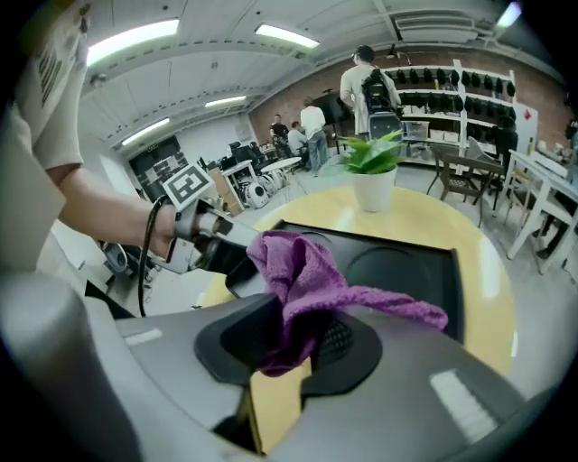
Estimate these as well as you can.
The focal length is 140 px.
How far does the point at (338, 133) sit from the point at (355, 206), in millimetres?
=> About 3623 mm
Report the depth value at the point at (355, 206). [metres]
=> About 0.330 m
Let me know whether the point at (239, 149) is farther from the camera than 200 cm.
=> Yes
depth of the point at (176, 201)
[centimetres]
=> About 14.7 cm
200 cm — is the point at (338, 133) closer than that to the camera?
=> No
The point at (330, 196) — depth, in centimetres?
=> About 40.8 cm
